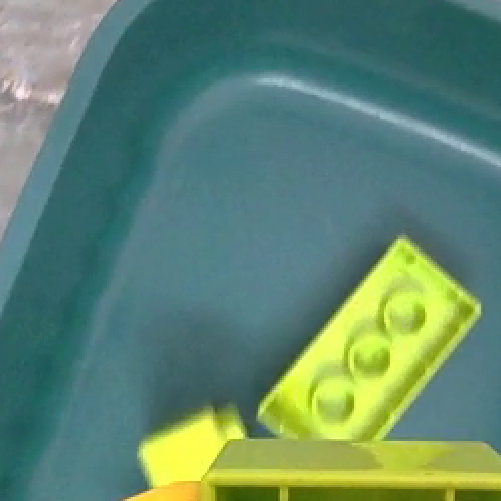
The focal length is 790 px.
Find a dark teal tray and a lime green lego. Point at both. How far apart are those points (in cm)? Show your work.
Dark teal tray: pixel (292, 101), depth ~ 23.5 cm
Lime green lego: pixel (369, 363), depth ~ 22.2 cm
Offset in the image plane ~ 7.9 cm
Depth offset = 23.5 - 22.2 = 1.3 cm
Straight-line distance = sqrt(offset in the image plane**2 + depth offset**2) = sqrt(7.9**2 + 1.3**2) = 8.0 cm
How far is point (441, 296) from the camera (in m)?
0.23
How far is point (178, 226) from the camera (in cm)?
22.6
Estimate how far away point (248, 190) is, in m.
0.23
